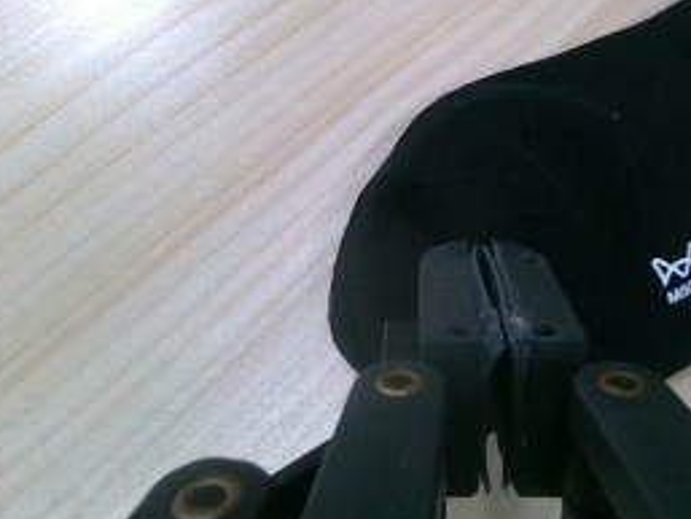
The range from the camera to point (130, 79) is 6.1 in.
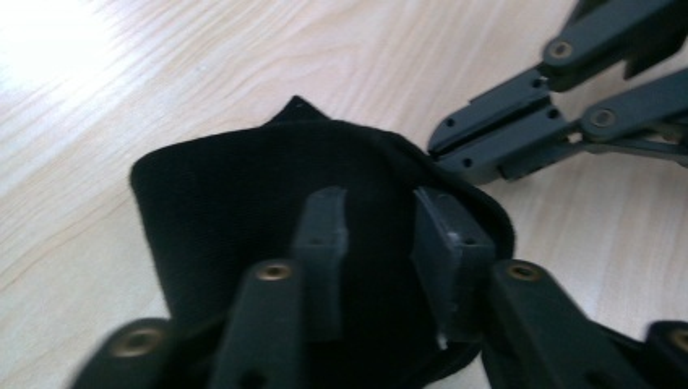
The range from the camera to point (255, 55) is 5.9 in.
